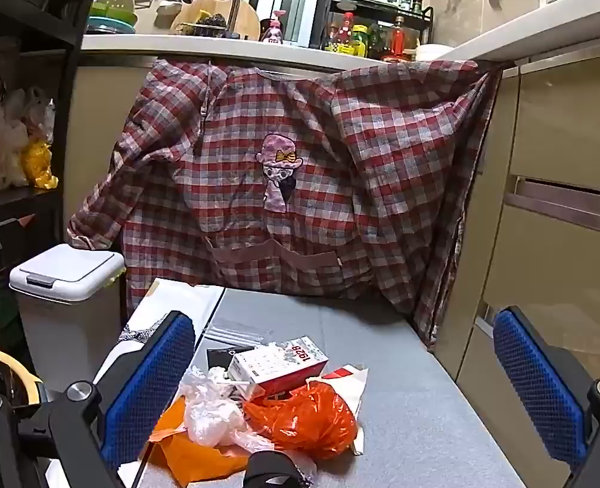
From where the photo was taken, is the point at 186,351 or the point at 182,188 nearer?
the point at 186,351

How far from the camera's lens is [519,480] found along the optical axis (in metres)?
0.288

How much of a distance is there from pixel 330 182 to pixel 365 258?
6.24 inches

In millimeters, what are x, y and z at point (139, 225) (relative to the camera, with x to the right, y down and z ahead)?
(-359, -35, 760)

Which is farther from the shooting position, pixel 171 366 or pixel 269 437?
pixel 269 437

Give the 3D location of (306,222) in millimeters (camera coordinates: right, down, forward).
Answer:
(12, -40, 684)

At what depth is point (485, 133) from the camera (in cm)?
46.9

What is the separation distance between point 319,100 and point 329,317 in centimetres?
40.7

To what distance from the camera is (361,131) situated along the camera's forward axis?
1.869 ft

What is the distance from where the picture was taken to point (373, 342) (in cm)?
60.9

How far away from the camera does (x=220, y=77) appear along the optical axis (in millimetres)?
718

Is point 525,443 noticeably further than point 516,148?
No

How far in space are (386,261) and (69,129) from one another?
2.522 ft

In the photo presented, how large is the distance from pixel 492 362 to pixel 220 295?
20.26 inches

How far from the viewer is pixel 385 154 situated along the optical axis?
547 mm

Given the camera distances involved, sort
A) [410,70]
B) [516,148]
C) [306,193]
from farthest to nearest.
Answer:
[306,193] > [410,70] > [516,148]

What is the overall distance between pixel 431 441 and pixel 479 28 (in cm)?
103.5

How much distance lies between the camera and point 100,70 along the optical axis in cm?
69.3

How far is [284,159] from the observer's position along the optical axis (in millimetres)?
707

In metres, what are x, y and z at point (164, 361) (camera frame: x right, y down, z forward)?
(-0.039, 0.033, 0.095)

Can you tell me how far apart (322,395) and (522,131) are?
38.8 cm

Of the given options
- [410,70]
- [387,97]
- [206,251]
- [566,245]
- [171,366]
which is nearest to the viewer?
[171,366]

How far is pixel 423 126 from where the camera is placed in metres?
0.517
